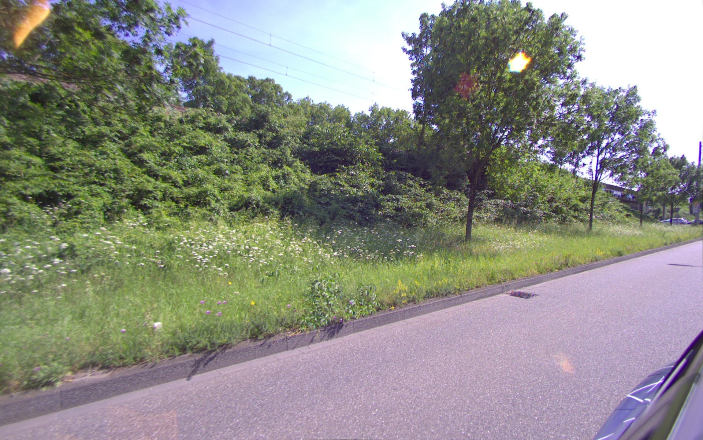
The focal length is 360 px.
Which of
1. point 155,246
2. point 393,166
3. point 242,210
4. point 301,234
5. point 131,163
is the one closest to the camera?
point 155,246

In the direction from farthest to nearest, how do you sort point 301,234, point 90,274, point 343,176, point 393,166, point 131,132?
point 393,166
point 343,176
point 131,132
point 301,234
point 90,274

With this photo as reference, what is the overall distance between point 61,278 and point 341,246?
5.63 meters

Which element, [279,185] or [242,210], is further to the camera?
[279,185]

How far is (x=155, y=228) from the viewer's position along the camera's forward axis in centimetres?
867

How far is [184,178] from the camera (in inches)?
449

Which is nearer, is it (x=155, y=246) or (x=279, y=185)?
(x=155, y=246)

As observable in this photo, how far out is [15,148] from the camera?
33.4 feet

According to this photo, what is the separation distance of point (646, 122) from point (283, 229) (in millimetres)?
22330

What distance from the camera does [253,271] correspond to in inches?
253

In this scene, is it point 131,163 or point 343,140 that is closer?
point 131,163

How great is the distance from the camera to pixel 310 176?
1486 centimetres

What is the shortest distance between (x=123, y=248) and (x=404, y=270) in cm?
534

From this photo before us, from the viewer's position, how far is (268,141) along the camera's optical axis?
17.1 m

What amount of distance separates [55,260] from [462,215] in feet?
53.8

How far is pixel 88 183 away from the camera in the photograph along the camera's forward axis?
941cm

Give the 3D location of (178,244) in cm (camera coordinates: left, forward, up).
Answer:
(322, 696, -52)

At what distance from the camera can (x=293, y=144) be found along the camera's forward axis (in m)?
17.5

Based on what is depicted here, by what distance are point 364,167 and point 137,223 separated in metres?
9.72

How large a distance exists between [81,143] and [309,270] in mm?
10417

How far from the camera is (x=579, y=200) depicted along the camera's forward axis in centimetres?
2718

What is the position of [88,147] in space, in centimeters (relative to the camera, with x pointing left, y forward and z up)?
(823, 1157, 209)

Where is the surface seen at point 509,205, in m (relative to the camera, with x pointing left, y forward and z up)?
(-10.61, 23.71, 0.67)
